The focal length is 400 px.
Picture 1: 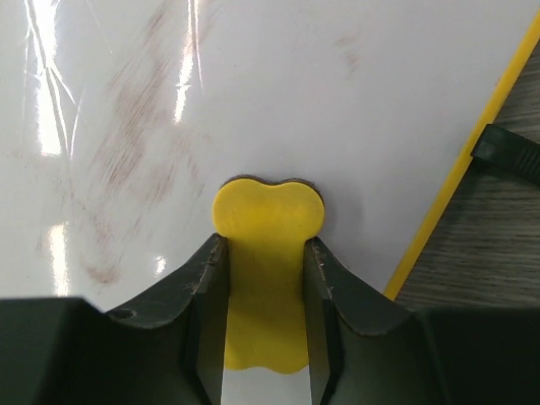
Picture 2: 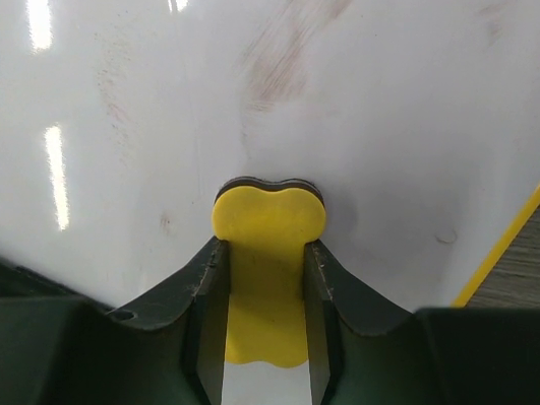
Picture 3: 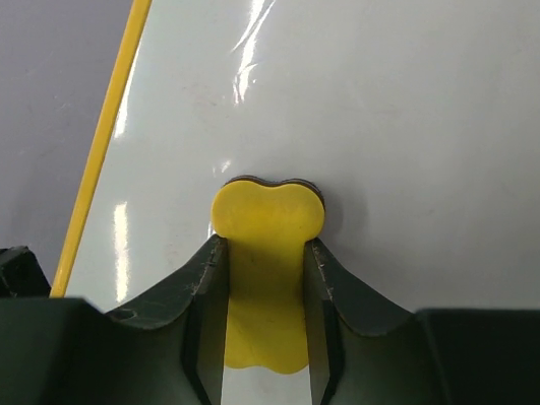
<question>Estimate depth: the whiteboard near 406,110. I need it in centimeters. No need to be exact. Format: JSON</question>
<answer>{"value_cm": 15}</answer>
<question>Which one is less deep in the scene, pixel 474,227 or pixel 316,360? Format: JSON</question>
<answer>{"value": "pixel 316,360"}</answer>
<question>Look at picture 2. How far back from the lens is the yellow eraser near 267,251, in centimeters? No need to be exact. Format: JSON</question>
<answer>{"value_cm": 13}</answer>
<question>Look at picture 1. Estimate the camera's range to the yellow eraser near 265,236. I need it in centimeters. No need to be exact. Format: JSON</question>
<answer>{"value_cm": 13}</answer>
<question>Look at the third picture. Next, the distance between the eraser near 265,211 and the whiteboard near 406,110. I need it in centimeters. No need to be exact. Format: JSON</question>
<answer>{"value_cm": 7}</answer>
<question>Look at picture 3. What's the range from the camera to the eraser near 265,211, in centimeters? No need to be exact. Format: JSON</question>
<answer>{"value_cm": 13}</answer>
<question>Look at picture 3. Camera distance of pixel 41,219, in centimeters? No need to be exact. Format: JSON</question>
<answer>{"value_cm": 39}</answer>
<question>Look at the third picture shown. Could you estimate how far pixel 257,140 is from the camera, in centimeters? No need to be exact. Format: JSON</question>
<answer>{"value_cm": 15}</answer>
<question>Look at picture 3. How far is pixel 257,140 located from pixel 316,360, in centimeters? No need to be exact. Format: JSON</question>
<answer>{"value_cm": 8}</answer>
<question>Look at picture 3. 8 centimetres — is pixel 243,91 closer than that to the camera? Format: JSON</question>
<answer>{"value": false}</answer>
